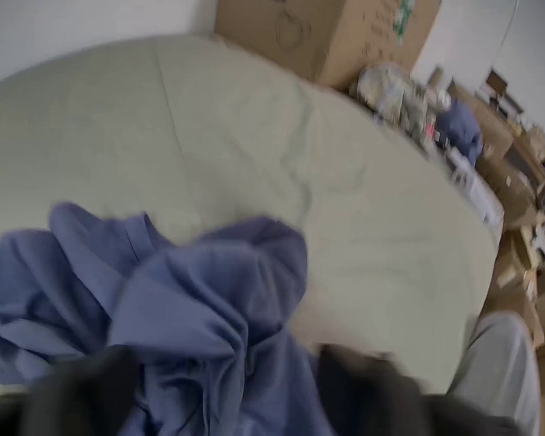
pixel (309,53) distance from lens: 56.1 cm
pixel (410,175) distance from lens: 44.1 cm
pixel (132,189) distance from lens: 22.6 cm
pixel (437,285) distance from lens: 28.9 cm
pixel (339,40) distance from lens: 50.2 cm
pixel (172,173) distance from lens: 25.6 cm
